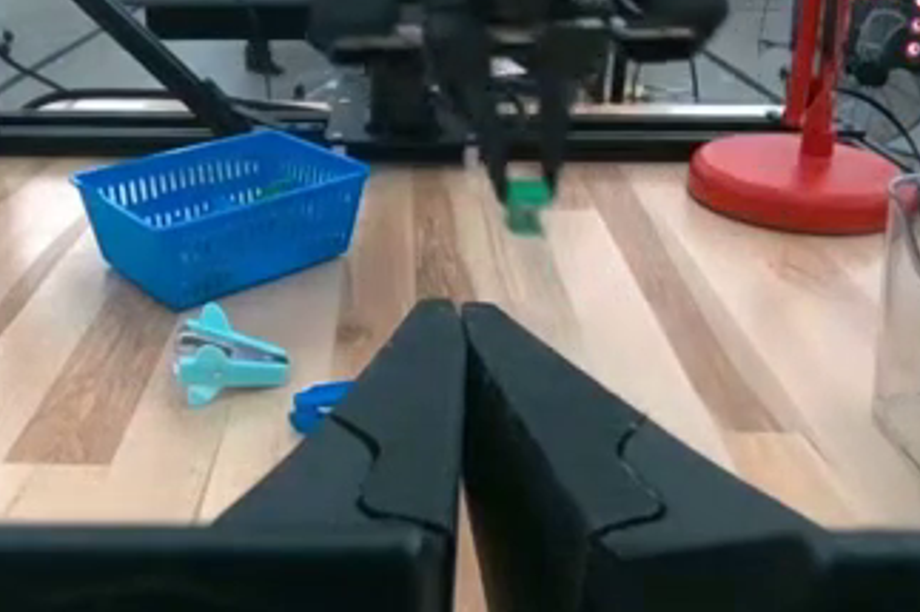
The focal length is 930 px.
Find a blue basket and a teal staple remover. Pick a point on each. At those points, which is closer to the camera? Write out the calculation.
Blue basket: pixel (220, 214), depth ≈ 49.9 cm
Teal staple remover: pixel (229, 360), depth ≈ 43.2 cm
Compare the depths: 43.2 < 49.9
Closer: teal staple remover
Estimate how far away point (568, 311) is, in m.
0.514
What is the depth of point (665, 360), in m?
0.465
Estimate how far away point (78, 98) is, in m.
0.878
